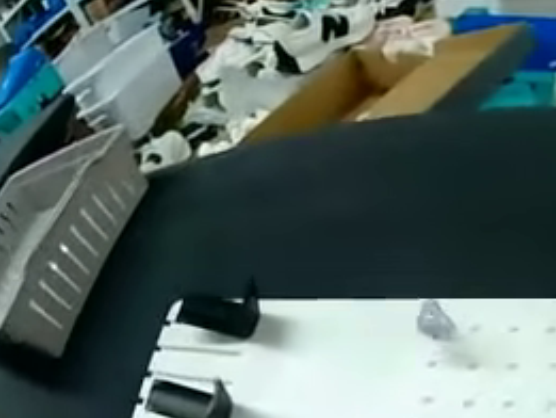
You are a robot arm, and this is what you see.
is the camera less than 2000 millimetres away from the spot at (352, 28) yes
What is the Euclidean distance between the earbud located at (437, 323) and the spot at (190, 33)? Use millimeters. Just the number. 3396
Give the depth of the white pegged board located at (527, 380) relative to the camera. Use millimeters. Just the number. 173
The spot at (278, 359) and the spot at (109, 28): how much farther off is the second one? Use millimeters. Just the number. 2961
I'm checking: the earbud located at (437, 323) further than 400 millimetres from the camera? no
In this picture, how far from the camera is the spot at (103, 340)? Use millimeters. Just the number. 366
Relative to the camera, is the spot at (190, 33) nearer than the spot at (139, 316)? no
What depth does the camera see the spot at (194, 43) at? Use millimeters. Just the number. 3105
